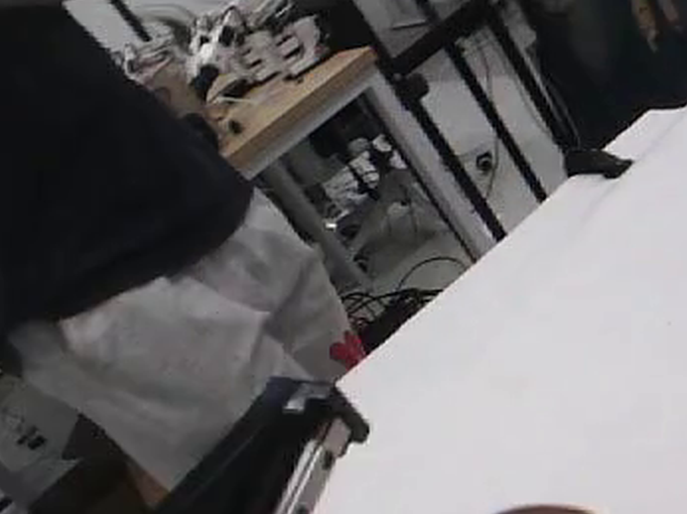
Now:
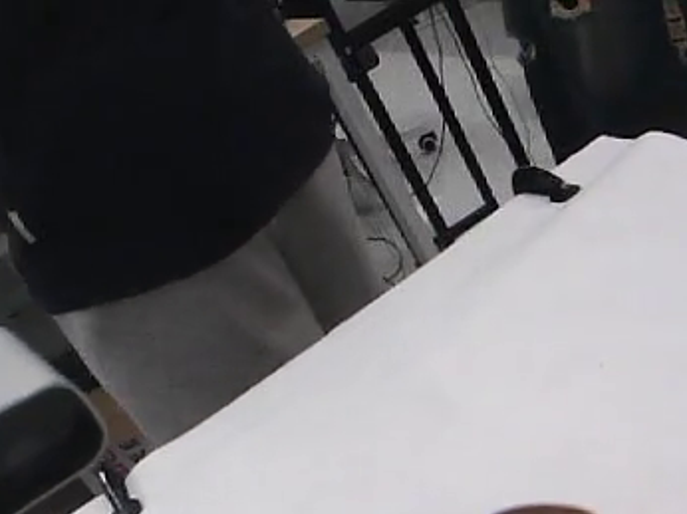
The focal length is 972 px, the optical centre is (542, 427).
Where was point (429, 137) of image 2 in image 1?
[486, 157]
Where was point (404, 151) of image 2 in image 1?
[462, 172]
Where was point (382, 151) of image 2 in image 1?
[442, 175]
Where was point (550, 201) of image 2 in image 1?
[604, 178]
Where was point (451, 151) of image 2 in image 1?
[507, 167]
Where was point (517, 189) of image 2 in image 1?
[569, 172]
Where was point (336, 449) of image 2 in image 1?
[412, 436]
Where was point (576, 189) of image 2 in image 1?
[629, 163]
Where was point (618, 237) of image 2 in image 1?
[675, 201]
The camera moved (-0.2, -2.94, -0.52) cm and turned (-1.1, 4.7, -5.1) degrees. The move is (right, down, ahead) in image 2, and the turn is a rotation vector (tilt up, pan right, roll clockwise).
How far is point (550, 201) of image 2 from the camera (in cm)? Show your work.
In image 1: (604, 178)
Lens distortion: small
Corrected for the turn = (604, 178) rotated by (1.1, -4.7, 5.1) degrees = (547, 162)
Parallax in y = 162 - 201 = -39 px
Pixels from centre = 162 - 427 = -265 px
Depth = (focal length × move down - pixels from centre × move ahead) / parallax = (972 × (-2.94) - (-265) × (-0.52)) / (-39) = (-2857.68 - 137.8) / (-39) = -2995.48 / (-39) = 76.8 cm
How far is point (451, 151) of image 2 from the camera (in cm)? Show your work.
In image 1: (507, 167)
Lens distortion: small
Corrected for the turn = (507, 167) rotated by (1.1, -4.7, 5.1) degrees = (451, 140)
Parallax in y = 140 - 151 = -11 px
Pixels from centre = 140 - 427 = -287 px
Depth = (focal length × move down - pixels from centre × move ahead) / parallax = (972 × (-2.94) - (-287) × (-0.52)) / (-11) = (-2857.68 - 149.24) / (-11) = -3006.92 / (-11) = 273.4 cm
